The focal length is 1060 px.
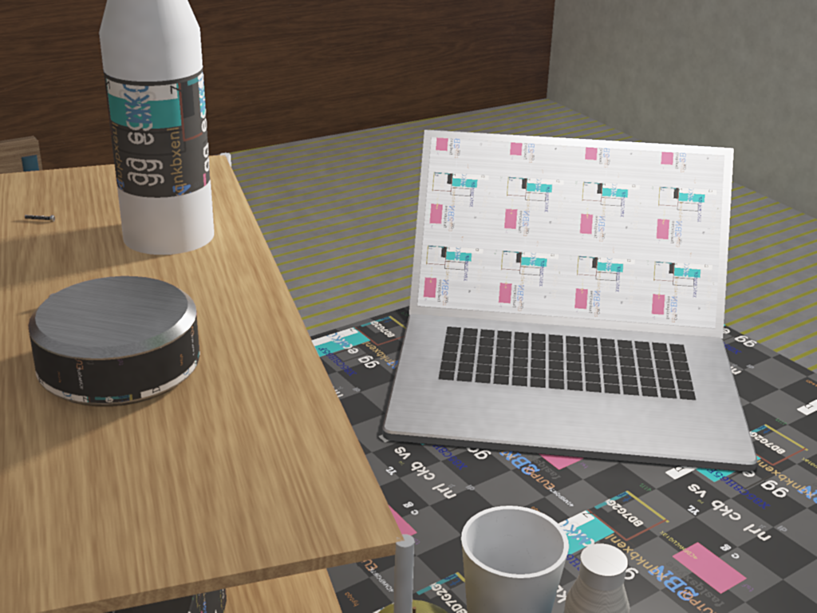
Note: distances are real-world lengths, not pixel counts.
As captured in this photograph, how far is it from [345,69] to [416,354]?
342.2cm

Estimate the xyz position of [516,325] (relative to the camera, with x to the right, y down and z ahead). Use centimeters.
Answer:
(12.3, 2.1, 120.4)

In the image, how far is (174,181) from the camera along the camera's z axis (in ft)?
2.190

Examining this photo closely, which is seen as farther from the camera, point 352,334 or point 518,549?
point 352,334

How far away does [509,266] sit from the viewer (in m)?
1.217

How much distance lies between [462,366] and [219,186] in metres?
0.412

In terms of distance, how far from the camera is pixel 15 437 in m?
0.509

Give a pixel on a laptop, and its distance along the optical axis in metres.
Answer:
(571, 302), 1.207 metres

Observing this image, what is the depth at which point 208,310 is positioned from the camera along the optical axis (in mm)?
625

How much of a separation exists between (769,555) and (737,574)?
0.041 meters

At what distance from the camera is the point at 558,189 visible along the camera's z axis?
1.222m

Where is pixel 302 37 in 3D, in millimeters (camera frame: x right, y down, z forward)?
(-422, -1073, 4231)

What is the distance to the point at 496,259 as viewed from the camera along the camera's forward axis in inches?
48.01

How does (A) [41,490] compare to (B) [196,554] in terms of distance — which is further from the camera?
(A) [41,490]

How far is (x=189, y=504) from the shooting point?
0.469 m

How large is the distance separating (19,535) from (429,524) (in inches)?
20.09

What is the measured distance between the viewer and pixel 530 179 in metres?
1.226

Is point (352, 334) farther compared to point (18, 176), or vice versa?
point (352, 334)
